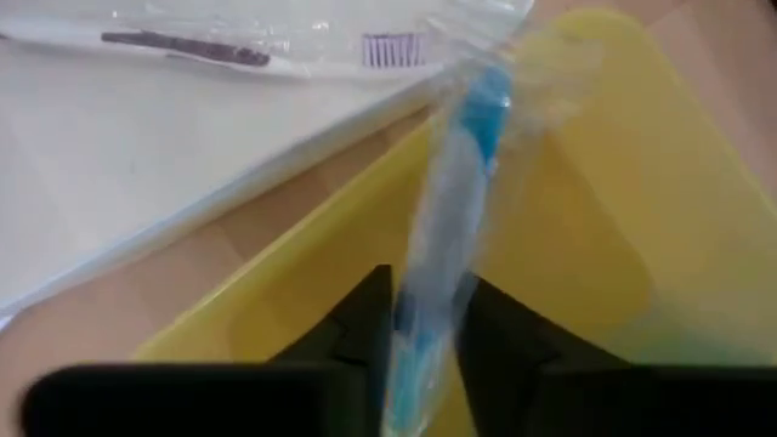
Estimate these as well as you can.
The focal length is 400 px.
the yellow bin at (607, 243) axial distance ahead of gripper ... 5.5 centimeters
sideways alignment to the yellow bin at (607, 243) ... Right by 8.2 centimeters
